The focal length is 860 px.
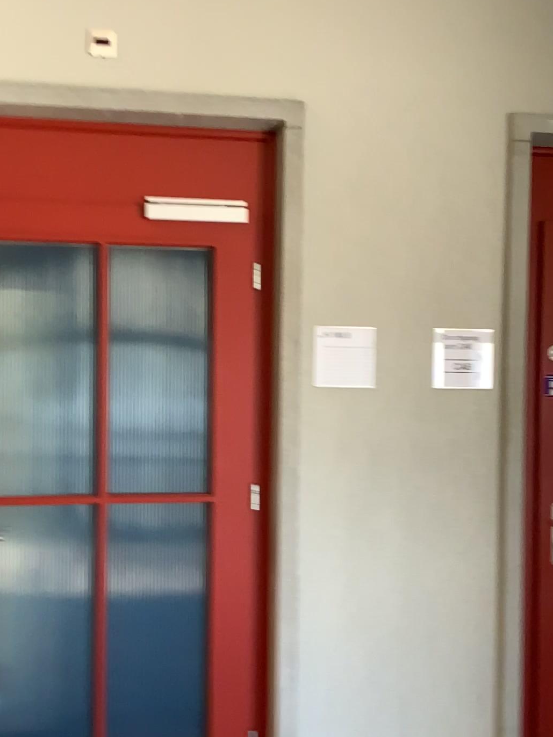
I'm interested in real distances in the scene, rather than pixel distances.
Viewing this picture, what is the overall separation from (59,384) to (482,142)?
5.66ft

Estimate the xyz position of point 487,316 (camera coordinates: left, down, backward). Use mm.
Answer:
(-750, -186, -3099)

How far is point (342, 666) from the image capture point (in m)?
3.02

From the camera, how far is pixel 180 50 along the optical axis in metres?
2.92

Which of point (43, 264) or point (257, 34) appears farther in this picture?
point (43, 264)

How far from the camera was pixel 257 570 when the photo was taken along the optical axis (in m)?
3.05

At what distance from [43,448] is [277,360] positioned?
49.8 inches

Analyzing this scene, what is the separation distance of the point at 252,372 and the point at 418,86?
116 centimetres

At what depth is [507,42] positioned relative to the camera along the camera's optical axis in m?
3.11

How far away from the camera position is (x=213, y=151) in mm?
3025

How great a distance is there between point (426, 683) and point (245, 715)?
65 centimetres

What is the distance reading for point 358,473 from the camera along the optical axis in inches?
119

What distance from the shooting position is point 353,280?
302cm

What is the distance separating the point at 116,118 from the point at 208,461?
47.7 inches

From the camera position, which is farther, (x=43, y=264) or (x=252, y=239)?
(x=43, y=264)

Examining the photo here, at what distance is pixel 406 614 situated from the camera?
3.06 meters

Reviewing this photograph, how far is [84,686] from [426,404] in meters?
1.99

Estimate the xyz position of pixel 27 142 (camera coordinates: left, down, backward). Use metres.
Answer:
(0.84, -0.76, -2.91)

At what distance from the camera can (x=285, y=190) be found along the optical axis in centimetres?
299

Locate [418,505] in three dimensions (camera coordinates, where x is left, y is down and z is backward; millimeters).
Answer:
(-502, 486, -3067)
